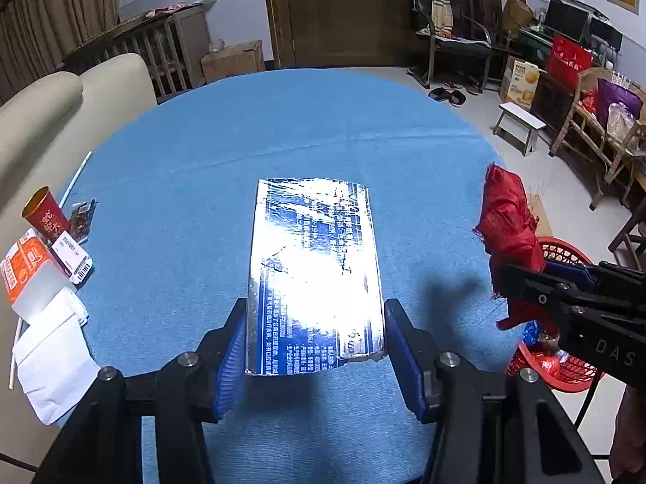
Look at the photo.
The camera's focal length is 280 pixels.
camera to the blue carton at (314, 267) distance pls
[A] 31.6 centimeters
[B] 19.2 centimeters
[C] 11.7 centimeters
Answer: C
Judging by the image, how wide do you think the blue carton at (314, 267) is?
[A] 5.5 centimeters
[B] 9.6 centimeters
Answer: A
